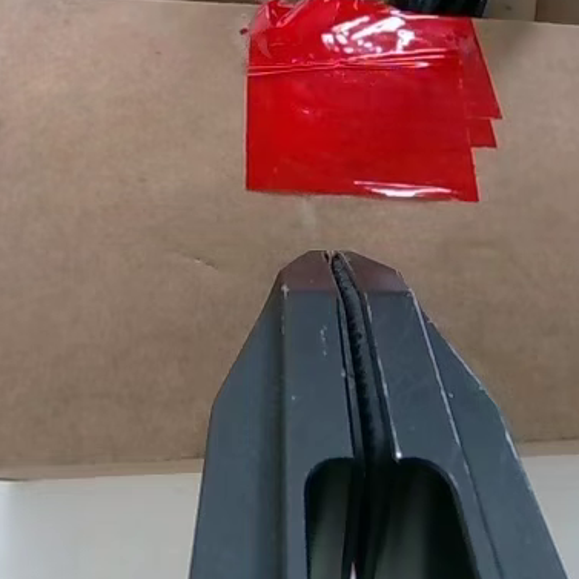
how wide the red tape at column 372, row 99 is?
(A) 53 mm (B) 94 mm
A
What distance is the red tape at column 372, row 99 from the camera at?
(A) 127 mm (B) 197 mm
A
